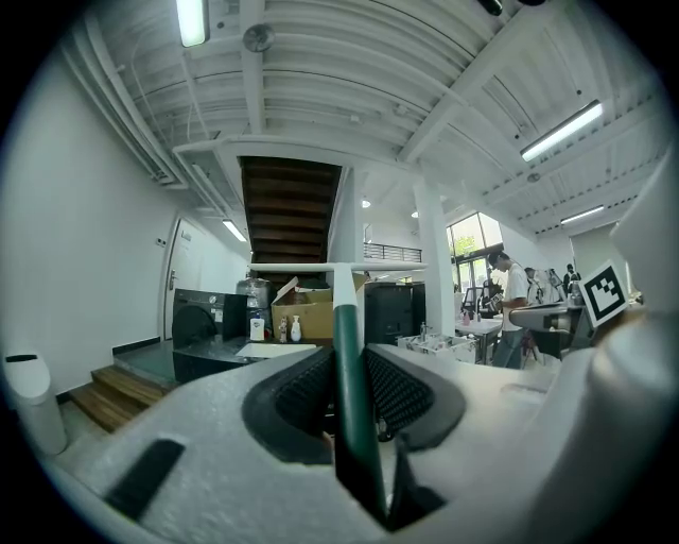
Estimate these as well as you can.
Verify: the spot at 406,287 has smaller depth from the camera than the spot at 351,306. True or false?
false
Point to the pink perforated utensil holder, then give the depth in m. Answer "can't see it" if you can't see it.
can't see it
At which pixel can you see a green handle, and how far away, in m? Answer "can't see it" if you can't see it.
350,392, 0.08 metres
